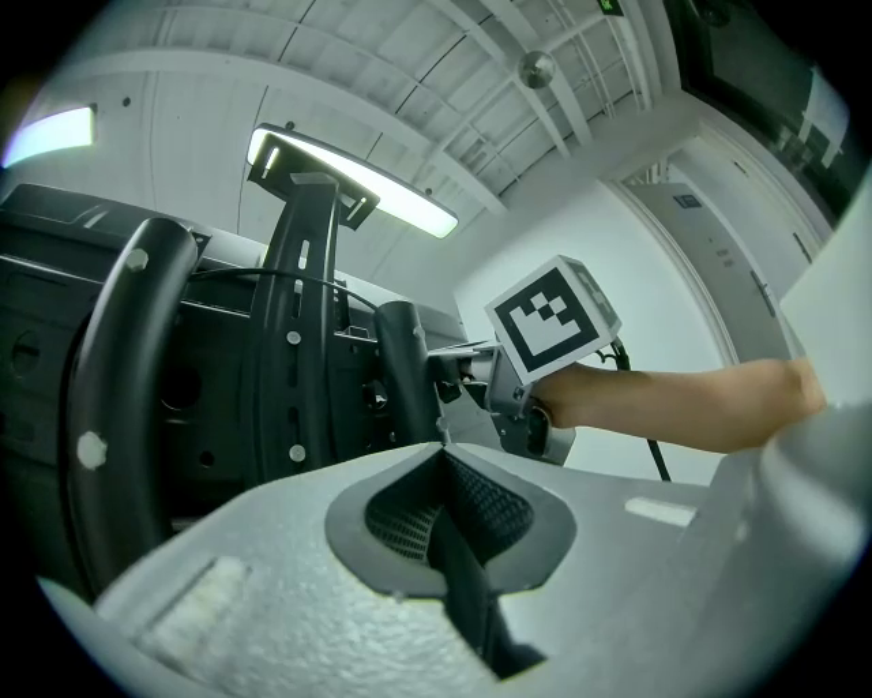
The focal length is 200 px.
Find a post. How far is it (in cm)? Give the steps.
Pixel: (405, 368)
Edge pixels: (382, 378), (428, 368)
Size in pixels = sqrt((428 - 382)^2 + (378 - 368)^2) = 47 px
Real size: about 4.3 cm
Distance from the camera = focal length * real size / size in pixels = 200 * 4.3 / 47 = 18.3 cm
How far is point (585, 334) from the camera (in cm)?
10.1
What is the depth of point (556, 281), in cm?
11.0
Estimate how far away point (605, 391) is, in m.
0.115
